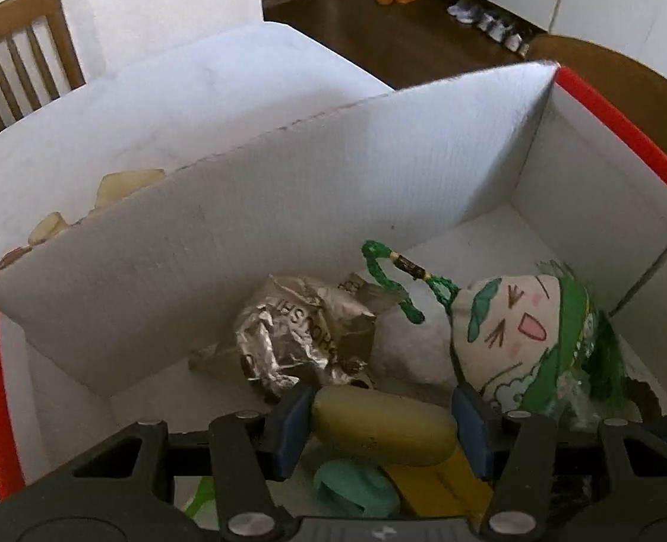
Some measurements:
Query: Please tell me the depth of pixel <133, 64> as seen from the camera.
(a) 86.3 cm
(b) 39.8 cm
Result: b
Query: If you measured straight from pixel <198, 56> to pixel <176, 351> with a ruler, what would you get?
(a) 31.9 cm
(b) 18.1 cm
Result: a
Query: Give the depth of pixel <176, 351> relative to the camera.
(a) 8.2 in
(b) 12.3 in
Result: a
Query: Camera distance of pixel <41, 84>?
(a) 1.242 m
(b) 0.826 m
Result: b
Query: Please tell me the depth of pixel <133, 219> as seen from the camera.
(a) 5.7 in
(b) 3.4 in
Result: a
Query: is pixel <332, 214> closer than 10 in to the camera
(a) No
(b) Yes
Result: b
